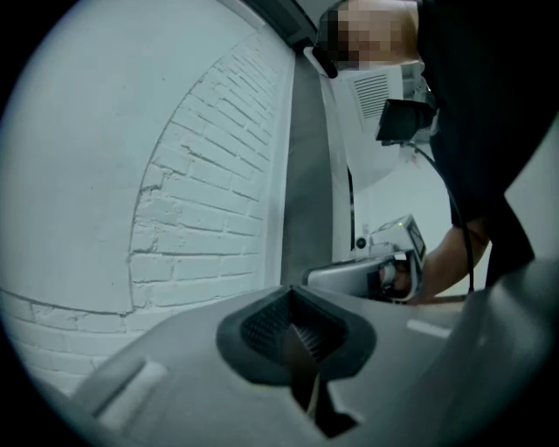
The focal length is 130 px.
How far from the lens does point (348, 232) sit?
1.966 feet

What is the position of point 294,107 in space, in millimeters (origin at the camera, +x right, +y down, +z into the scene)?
(75, -650, 608)

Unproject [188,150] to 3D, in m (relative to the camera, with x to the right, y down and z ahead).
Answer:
(-0.234, -0.181, 0.267)

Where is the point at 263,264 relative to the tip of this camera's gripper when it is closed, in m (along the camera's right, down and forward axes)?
(-0.073, 0.100, 0.346)

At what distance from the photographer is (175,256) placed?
243 millimetres

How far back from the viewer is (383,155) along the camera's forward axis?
187.7 centimetres

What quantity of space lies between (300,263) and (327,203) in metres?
0.223

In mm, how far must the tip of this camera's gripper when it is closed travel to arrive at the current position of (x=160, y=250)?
286

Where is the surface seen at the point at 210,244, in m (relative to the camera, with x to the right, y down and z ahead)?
(-0.183, 0.057, 0.317)

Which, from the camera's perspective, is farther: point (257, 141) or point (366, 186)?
point (366, 186)

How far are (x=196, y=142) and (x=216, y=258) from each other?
1.036 feet

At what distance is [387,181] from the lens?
92.97 inches

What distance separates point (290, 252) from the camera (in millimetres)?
473

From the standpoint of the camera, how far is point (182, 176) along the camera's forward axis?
0.863 feet

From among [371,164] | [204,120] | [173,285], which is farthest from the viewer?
[371,164]

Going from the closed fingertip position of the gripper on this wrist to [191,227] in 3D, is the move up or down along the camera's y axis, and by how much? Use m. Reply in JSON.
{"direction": "up", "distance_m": 0.041}

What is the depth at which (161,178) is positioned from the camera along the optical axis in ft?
0.729

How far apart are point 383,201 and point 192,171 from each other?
10.448 ft

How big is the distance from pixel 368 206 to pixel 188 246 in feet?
10.251

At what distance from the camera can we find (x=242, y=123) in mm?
402

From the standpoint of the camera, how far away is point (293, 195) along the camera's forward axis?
20.12 inches

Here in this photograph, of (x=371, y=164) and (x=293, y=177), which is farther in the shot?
(x=371, y=164)

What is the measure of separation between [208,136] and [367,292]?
464 millimetres

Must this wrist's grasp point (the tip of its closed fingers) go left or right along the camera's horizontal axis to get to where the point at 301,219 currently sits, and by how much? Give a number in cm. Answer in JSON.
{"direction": "right", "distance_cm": 6.5}

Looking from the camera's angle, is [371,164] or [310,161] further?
[371,164]

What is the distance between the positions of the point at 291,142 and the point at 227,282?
0.630 metres

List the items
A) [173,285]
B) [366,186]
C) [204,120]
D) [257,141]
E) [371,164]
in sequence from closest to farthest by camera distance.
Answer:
[173,285], [204,120], [257,141], [371,164], [366,186]
